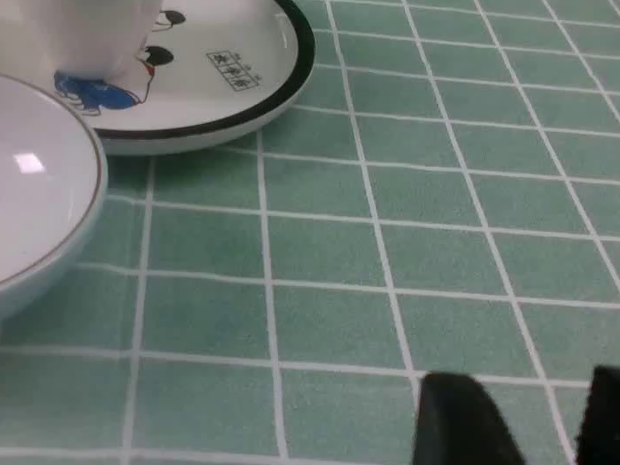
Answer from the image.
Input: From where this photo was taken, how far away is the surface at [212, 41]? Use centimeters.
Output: approx. 41.5cm
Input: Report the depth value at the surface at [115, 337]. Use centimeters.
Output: approx. 27.5cm
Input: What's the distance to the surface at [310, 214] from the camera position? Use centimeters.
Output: approx. 34.2cm
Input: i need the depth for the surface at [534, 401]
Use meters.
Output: approx. 0.291m
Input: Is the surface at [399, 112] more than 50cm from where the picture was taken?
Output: nope
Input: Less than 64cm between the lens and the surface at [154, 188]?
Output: yep
